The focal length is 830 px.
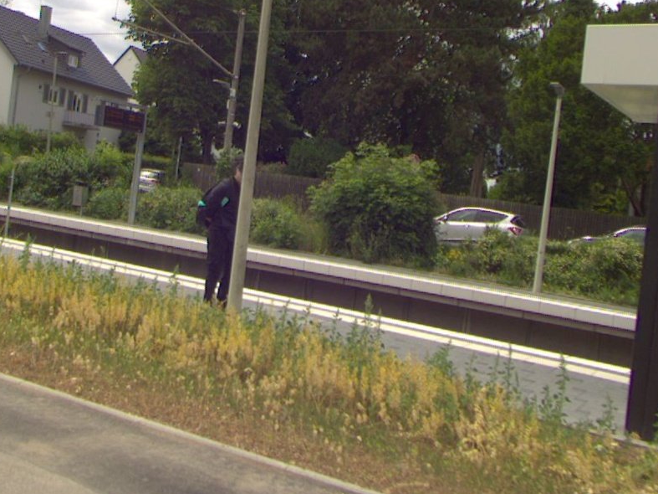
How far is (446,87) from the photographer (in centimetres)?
3132

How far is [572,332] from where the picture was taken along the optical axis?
15937 millimetres

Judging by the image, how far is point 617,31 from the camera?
20.0 feet

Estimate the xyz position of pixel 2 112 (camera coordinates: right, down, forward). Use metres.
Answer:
(-20.24, -7.96, 48.63)

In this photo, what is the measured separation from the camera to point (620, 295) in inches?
706

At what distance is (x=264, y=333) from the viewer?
6.33 meters

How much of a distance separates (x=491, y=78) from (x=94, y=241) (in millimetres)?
20096

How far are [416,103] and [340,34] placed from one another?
5.98m

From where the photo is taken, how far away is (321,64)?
38682 mm

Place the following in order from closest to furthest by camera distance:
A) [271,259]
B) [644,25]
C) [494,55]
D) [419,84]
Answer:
1. [644,25]
2. [271,259]
3. [494,55]
4. [419,84]

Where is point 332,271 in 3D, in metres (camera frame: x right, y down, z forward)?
(0.02, 0.48, 17.37)

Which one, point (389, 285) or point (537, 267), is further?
point (537, 267)

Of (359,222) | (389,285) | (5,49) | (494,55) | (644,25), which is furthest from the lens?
(5,49)

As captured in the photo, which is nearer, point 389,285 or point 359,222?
point 389,285

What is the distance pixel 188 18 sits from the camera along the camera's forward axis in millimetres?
35275

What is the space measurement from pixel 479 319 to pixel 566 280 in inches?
123

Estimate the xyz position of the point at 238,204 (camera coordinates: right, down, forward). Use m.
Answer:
(-0.93, -0.41, 8.28)

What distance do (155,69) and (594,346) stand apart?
26276mm

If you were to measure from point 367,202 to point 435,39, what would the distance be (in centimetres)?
1365

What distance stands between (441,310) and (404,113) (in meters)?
19.0

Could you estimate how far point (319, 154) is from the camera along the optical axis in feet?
108

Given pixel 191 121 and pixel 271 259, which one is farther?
pixel 191 121

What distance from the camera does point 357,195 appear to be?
816 inches
